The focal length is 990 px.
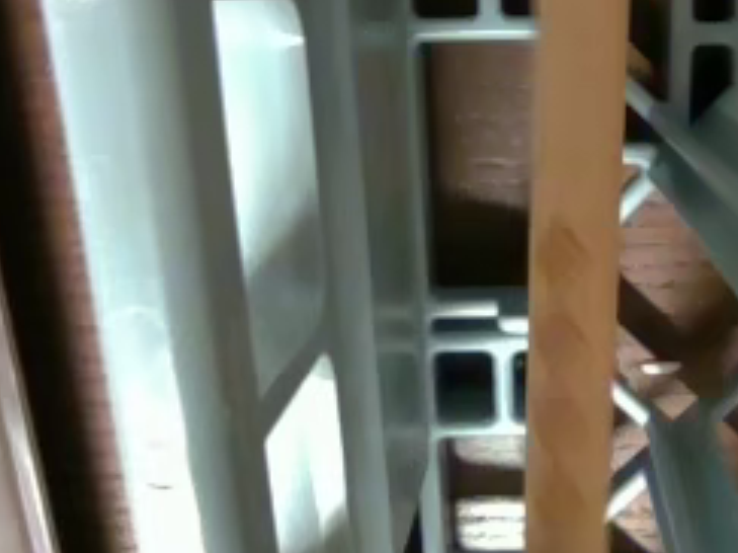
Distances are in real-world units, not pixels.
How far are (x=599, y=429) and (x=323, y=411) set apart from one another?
0.050m

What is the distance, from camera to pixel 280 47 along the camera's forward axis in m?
0.106

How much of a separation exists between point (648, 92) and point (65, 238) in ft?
0.352

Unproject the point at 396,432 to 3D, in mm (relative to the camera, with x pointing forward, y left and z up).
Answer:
(143, -4, -23)

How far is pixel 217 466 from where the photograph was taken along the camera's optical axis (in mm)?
86

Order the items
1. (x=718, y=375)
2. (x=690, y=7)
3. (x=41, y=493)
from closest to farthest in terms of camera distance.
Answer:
(x=690, y=7)
(x=718, y=375)
(x=41, y=493)

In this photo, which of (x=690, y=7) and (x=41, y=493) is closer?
(x=690, y=7)

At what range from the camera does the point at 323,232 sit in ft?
0.375

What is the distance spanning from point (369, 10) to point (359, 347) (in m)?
0.044

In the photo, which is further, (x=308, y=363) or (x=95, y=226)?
(x=308, y=363)

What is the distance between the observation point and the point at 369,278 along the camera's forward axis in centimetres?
12.8

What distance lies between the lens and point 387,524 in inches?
5.33

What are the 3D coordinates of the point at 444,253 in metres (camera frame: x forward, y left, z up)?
(0.178, -0.014, 0.004)

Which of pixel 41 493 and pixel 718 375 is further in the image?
pixel 41 493

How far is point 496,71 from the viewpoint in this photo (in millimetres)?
168

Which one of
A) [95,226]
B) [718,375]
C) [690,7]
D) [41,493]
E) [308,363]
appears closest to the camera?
[95,226]

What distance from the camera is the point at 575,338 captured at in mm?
76

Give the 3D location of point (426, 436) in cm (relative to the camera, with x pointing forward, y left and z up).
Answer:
(16.7, -1.0, -2.7)

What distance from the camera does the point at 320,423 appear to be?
12.1cm

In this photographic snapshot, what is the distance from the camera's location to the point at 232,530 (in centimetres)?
8.8

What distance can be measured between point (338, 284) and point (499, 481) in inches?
3.35

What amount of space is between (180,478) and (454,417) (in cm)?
9.0
